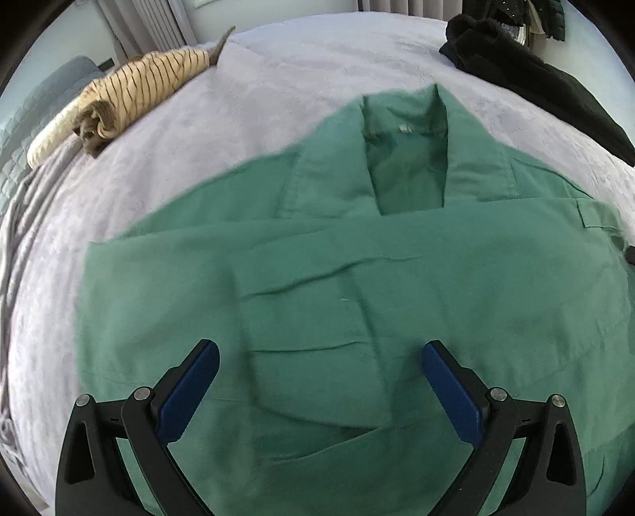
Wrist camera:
> For this image, determine the depth of the surface at [327, 185]. [cm] Return JSON.
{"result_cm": 14.5}
> distance from the surface at [412, 276] to the surface at [404, 198] in cm? Return JSON.
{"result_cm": 5.3}
> Please tell me the depth of the surface at [460, 195] as seen from the camera. [cm] Return JSON.
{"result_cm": 13.0}
> Is the surface at [211, 142] more in the foreground than the surface at [434, 336]? Return JSON.
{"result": false}
> Does the camera see the surface at [353, 179] at a greater distance than the surface at [412, 276]? Return JSON.
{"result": true}
> how far away is the surface at [404, 198] from the camera in this shot
[cm] Return JSON.
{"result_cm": 14.0}
